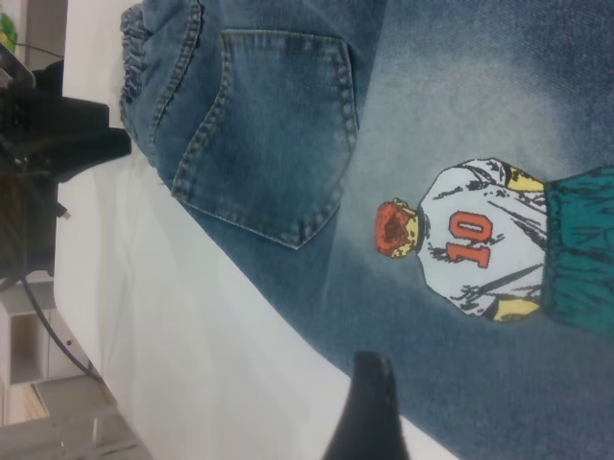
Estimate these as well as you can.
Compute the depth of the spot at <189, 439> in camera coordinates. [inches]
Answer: It's about 19.4 inches away.
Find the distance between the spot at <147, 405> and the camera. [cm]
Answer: Looks like 55.6 centimeters.
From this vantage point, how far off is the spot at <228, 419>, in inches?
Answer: It's about 17.2 inches away.
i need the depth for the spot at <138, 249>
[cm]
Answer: Depth: 55.5 centimeters.
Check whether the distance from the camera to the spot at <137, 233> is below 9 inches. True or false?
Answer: false
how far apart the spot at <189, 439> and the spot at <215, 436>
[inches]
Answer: ~1.9 inches
